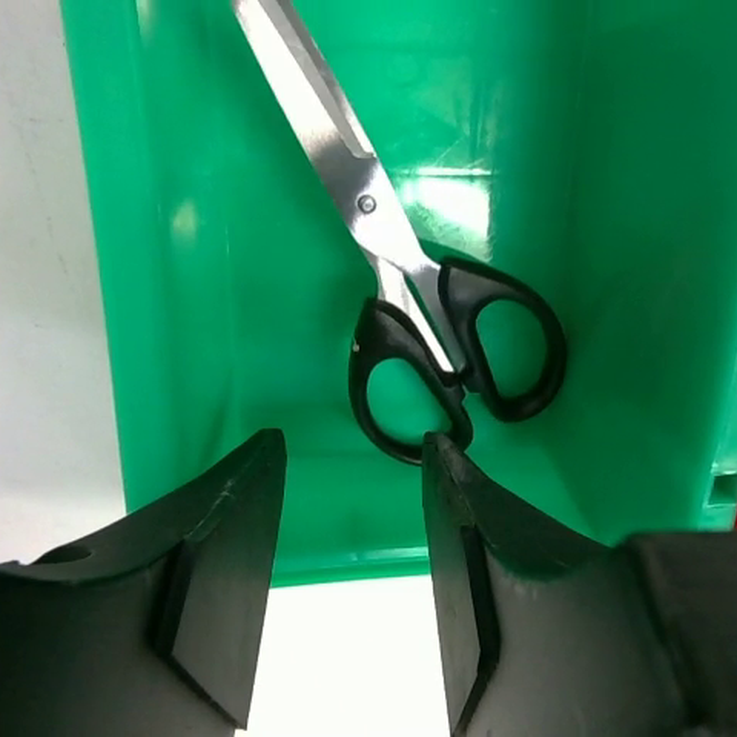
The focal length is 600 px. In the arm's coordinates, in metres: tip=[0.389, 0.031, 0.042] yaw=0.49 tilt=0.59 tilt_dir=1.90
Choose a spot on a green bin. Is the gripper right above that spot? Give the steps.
Green bin: pixel (155, 231)
Where the gripper would land: (344, 406)
Gap right in the image ≈ -0.032 m
Gap up in the image ≈ 0.055 m
Image right, in the arm's axes = (cos(yaw), sin(yaw)) = (cos(0.49), sin(0.49)) = (0.882, 0.471)
Image up, in the arm's axes = (-sin(yaw), cos(yaw)) = (-0.471, 0.882)
Move = gap right × image right + gap up × image up = -0.032 × (0.882, 0.471) + 0.055 × (-0.471, 0.882) = (-0.054, 0.033) m
Goal = tip + move = (0.389, 0.031) + (-0.054, 0.033) = (0.335, 0.064) m
Length of the move = √((-0.054)² + 0.033²) = 0.063 m
Lined up (within 0.02 m)? 0.063 ≥ 0.02, so no
